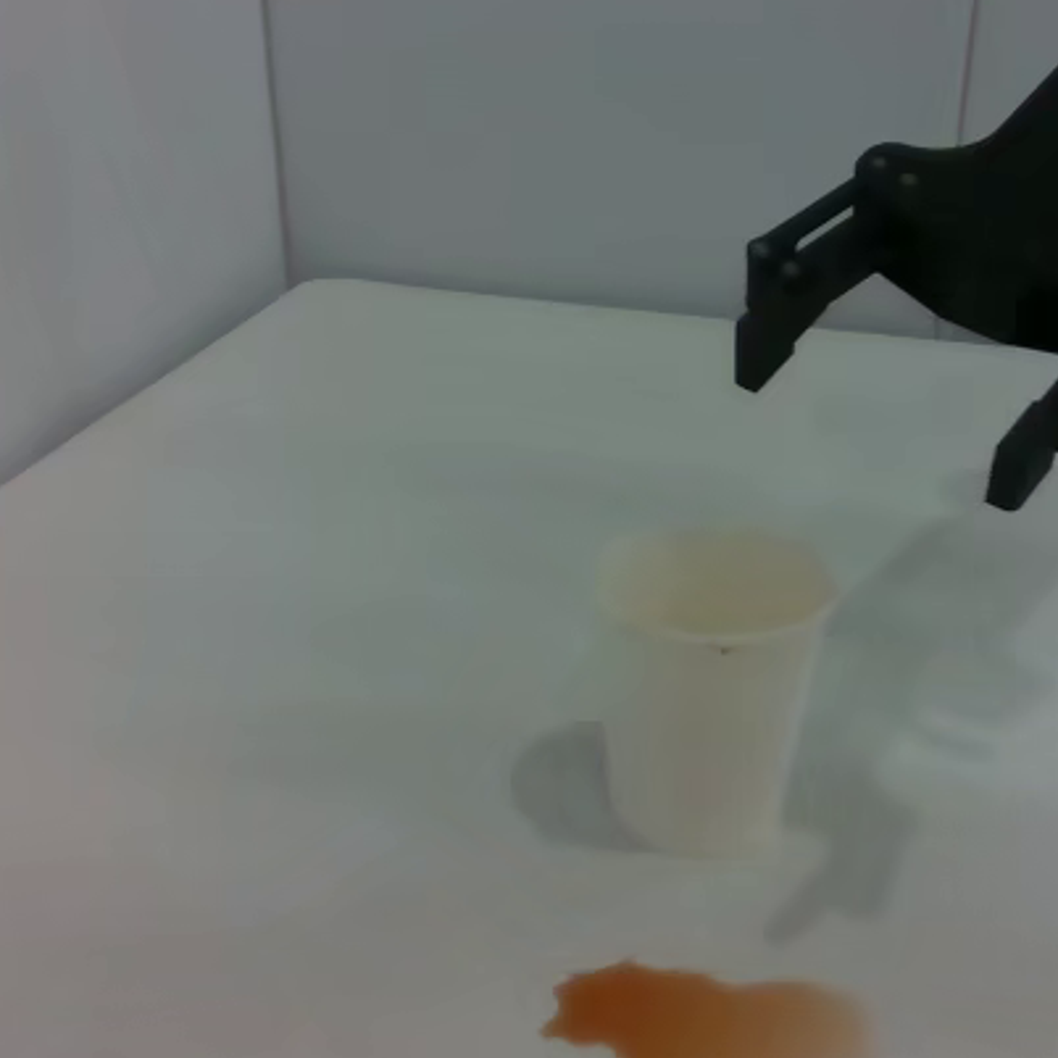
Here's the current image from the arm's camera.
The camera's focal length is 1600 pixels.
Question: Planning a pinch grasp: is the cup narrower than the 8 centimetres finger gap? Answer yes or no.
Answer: Yes.

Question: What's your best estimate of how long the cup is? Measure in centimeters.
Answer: Around 9.8 centimetres.

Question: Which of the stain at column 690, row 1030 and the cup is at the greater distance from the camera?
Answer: The cup.

